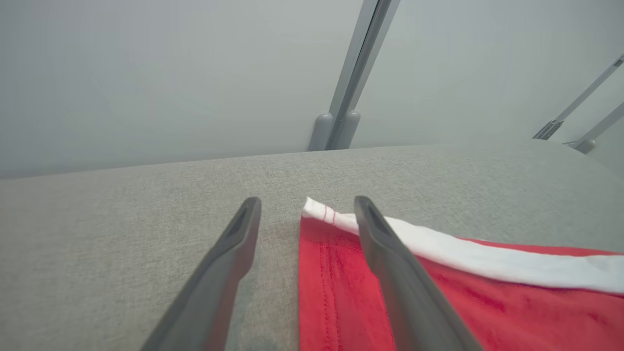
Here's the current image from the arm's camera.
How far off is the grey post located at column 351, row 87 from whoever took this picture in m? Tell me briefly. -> Around 0.502 m.
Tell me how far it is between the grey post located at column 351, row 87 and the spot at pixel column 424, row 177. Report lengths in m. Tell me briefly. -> About 0.322 m apart.
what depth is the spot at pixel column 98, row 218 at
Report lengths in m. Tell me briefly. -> Roughly 0.135 m.
